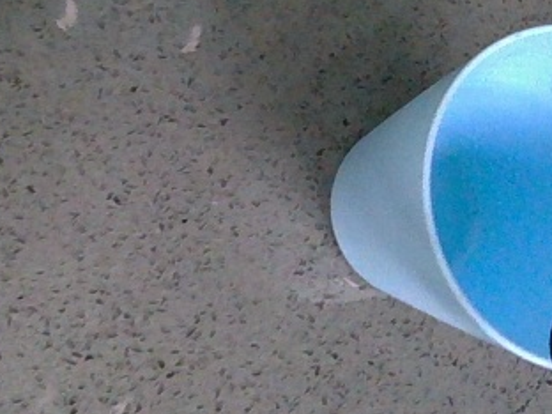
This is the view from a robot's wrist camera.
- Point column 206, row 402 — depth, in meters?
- 0.215m.
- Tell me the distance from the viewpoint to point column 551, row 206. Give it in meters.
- 0.212m.
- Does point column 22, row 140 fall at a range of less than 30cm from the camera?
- Yes.
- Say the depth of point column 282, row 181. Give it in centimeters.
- 22.9cm.
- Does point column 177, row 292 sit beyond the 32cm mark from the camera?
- No.
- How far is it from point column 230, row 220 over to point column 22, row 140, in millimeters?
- 68mm.
